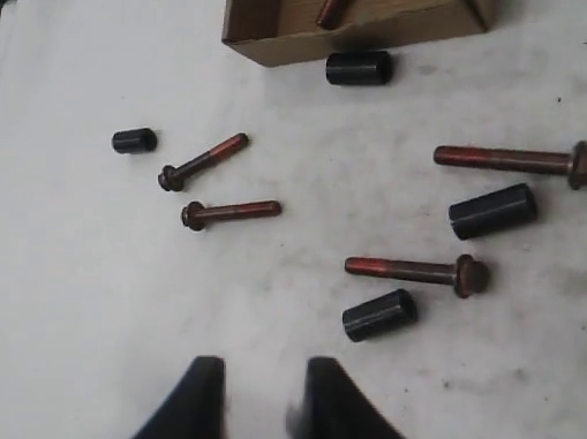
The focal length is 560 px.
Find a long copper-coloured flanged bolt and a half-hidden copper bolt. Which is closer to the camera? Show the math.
Long copper-coloured flanged bolt: at (173, 176), depth ≈ 40.8 cm
Half-hidden copper bolt: at (468, 277), depth ≈ 26.4 cm
Compare the depths: 26.4 < 40.8
Closer to the camera: half-hidden copper bolt
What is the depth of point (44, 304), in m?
0.49
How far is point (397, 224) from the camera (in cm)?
30.2
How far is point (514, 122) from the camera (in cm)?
27.6
